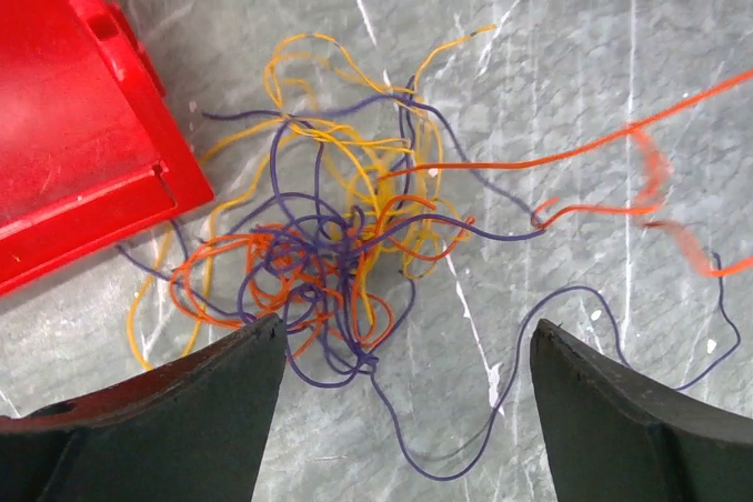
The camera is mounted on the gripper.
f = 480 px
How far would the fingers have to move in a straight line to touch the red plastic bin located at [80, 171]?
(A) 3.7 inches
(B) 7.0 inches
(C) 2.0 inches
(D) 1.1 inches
(B)
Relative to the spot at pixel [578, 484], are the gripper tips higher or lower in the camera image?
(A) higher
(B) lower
(A)
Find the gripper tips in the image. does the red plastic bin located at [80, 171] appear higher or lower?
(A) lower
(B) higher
(B)
